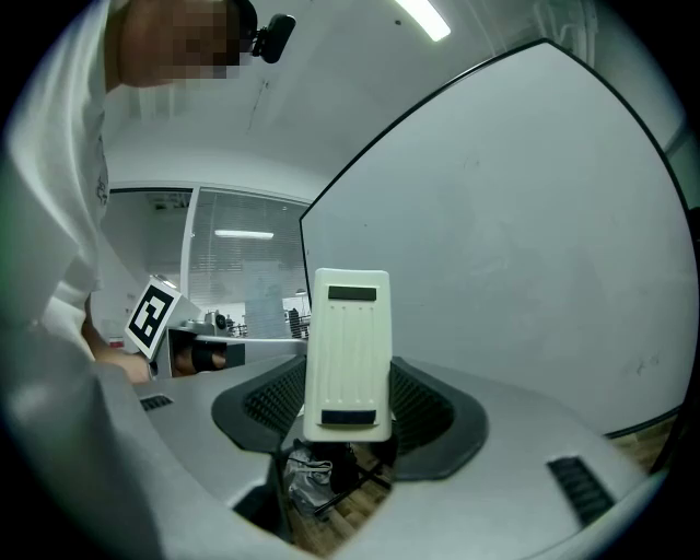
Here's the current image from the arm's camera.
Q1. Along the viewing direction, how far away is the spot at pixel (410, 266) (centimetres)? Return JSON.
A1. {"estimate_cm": 38.5}

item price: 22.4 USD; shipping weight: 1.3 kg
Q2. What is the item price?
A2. 22.4 USD

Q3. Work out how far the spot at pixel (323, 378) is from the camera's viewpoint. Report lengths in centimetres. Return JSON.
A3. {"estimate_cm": 8.8}

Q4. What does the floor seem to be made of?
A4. The floor looks like it is made of wood or wood-effect planks.

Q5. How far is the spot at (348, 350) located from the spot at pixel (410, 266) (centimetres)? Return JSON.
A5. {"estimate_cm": 33.3}

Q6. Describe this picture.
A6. A fisheye view shows a gripper holding a pale rectangular object with dark strips at both ends, with a large whiteboard on the right and a person in white on the left.

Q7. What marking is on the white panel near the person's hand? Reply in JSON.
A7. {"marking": "black and white square fiducial marker"}

